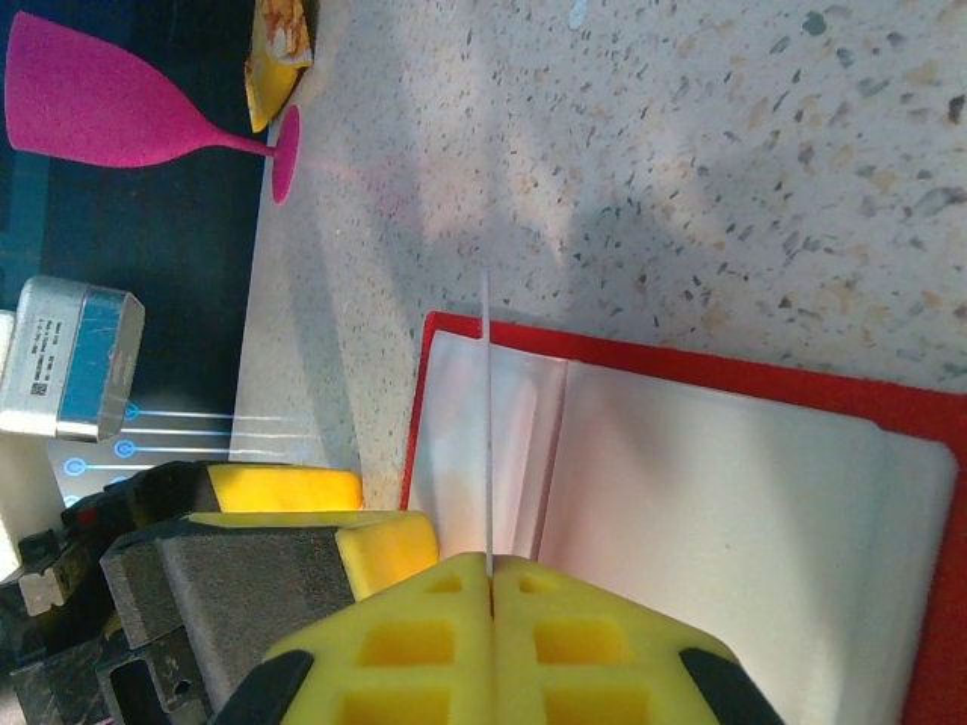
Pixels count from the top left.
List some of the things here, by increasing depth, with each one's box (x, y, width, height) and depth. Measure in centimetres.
1. open red notebook: [402, 313, 565, 410], 7.2 cm
2. pink wine glass: [5, 12, 296, 192], 36.1 cm
3. yellow snack bag: [245, 0, 68, 131], 41.8 cm

